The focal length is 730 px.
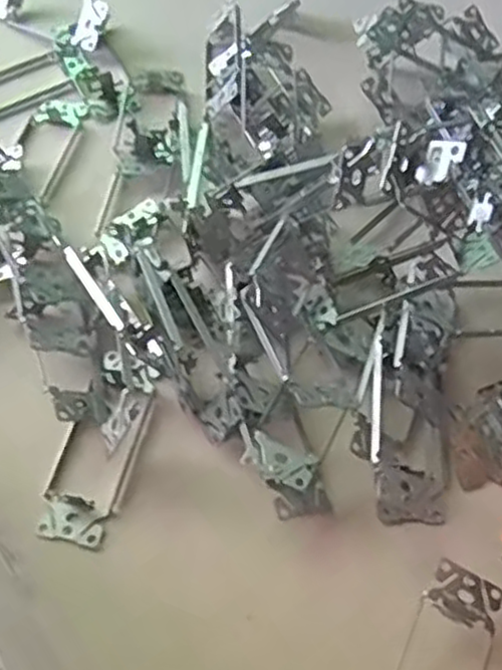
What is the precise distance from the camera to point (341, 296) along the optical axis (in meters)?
0.426

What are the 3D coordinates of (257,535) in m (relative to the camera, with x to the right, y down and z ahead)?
(0.003, 0.098, 0.353)

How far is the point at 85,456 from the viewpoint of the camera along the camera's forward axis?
0.378m

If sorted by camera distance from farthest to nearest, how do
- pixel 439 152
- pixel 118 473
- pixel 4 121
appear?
pixel 4 121 > pixel 118 473 > pixel 439 152

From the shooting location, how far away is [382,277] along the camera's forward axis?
16.59 inches

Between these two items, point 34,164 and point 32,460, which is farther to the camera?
point 34,164

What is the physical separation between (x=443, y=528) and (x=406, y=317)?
0.106 metres

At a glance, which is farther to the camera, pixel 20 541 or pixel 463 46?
pixel 463 46

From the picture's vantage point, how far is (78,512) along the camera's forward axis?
36.3 centimetres

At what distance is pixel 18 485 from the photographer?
0.373m

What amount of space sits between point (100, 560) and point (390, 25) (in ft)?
1.224

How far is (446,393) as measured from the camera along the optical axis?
1.264 feet

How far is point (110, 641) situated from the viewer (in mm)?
321

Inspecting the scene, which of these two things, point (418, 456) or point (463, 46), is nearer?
point (418, 456)

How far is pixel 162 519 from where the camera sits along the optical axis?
14.20 inches

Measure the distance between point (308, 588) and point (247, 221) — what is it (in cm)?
21.0

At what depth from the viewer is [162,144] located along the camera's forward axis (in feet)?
1.567

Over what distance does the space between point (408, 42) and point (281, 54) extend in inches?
3.50

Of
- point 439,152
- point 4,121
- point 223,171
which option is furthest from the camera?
point 4,121

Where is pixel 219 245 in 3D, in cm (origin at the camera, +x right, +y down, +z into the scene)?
(-1.8, -5.0, 41.9)

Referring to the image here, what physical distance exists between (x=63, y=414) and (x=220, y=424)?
78 millimetres

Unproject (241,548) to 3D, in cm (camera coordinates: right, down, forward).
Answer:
(-0.5, 10.4, 35.0)
